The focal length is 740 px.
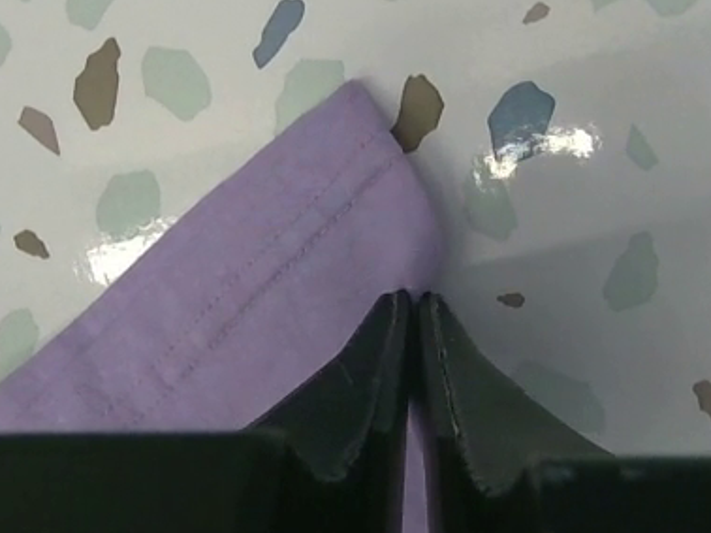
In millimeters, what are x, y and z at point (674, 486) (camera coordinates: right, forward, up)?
(14, 32, -10)

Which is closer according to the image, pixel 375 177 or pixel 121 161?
pixel 375 177

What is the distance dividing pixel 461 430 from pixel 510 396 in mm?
16

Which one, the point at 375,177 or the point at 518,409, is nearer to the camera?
the point at 518,409

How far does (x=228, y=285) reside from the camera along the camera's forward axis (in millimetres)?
165

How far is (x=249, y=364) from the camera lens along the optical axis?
0.167 m

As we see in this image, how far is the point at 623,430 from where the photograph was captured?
0.145 metres

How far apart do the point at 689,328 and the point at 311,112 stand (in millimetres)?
86

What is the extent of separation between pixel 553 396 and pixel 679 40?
7.3 cm

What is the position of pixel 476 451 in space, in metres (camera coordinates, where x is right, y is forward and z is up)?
(0.012, 0.075, -0.018)

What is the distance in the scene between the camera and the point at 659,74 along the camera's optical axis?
5.09 inches

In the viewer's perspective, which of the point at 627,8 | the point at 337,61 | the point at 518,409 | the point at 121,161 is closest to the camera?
the point at 518,409

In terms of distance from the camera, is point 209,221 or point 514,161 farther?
point 209,221

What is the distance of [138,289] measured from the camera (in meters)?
0.175

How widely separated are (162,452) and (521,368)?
0.400 feet

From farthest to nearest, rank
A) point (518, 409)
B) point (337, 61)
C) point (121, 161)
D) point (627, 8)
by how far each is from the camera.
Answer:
point (121, 161)
point (337, 61)
point (627, 8)
point (518, 409)

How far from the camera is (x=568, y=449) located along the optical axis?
2.87 inches

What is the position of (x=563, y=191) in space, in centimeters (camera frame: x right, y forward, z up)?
(4.0, 13.9, 1.4)

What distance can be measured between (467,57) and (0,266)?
126 millimetres

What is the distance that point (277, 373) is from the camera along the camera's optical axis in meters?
0.166

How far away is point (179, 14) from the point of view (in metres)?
0.160

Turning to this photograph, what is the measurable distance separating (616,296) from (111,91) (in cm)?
11.8

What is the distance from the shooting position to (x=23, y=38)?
0.175m
